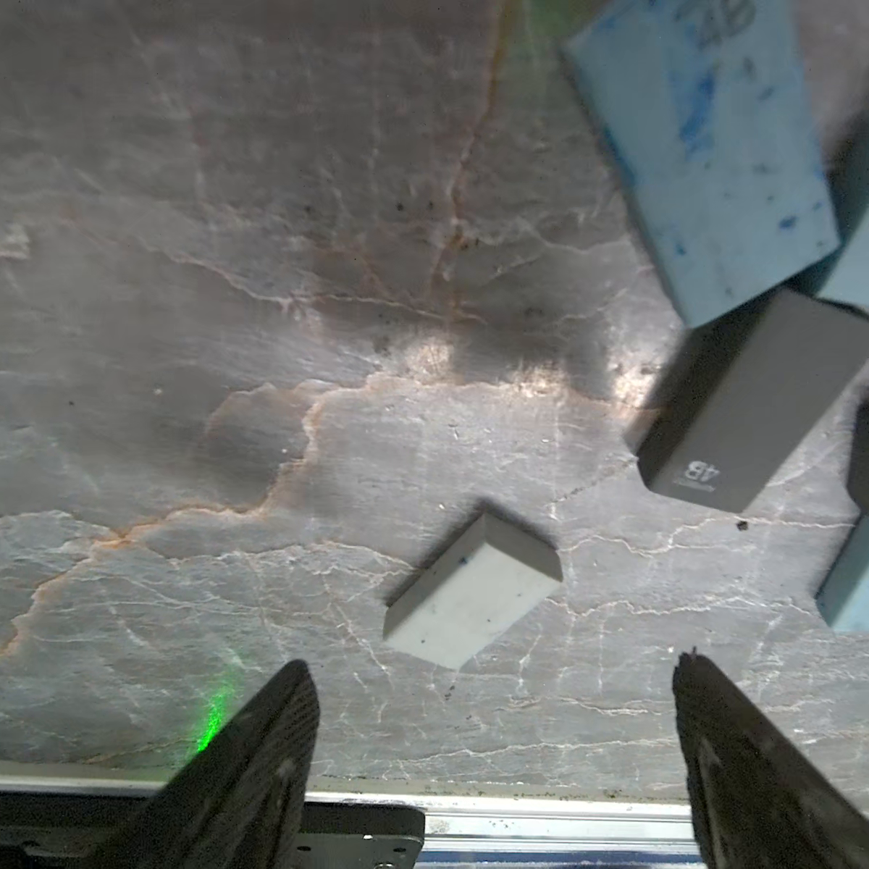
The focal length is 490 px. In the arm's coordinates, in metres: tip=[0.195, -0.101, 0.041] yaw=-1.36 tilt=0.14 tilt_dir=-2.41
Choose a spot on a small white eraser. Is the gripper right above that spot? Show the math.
Small white eraser: pixel (492, 577)
Spot straight below the gripper: (489, 580)
Gap right in the image ≈ 0.000 m
Gap up in the image ≈ 0.001 m
Image right, in the arm's axes = (cos(yaw), sin(yaw)) = (cos(-1.36), sin(-1.36)) = (0.209, -0.978)
Image up, in the arm's axes = (-sin(yaw), cos(yaw)) = (0.978, 0.209)
Move = gap right * image right + gap up * image up = 0.000 * (0.209, -0.978) + 0.001 * (0.978, 0.209) = (0.001, 0.000) m
Target = tip + move = (0.195, -0.101) + (0.001, 0.000) = (0.196, -0.101) m
Distance to move = sqrt(0.001^2 + 0.000^2) = 0.001 m
Lined up (within 0.02 m)? 0.001 < 0.02, so yes
